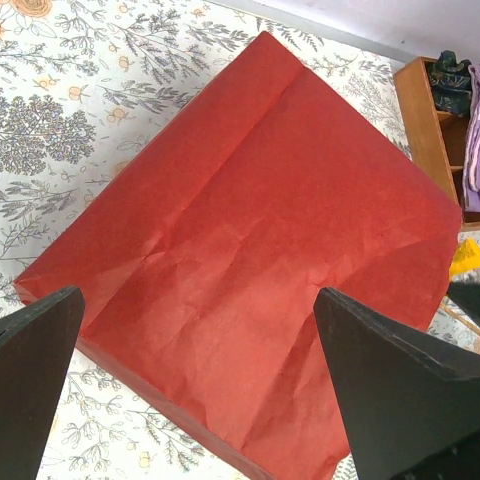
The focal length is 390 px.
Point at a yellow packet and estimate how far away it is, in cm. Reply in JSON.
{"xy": [472, 265], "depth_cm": 44.6}
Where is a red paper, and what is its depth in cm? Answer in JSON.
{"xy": [268, 197], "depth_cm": 30.1}
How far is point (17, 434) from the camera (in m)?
0.099
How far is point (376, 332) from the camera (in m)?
0.098
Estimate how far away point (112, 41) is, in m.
0.421
